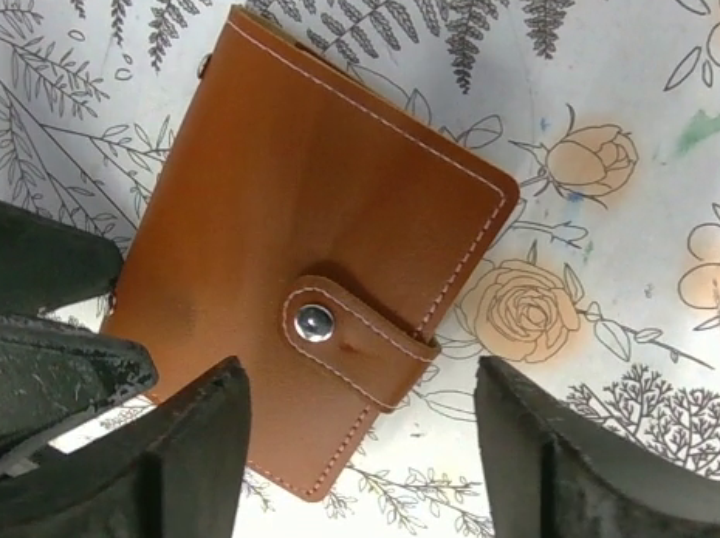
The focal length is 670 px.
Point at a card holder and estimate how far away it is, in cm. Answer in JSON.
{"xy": [324, 220], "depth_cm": 15.7}
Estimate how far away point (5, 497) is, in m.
0.07
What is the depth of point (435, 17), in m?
0.15
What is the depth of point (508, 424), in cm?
11.9
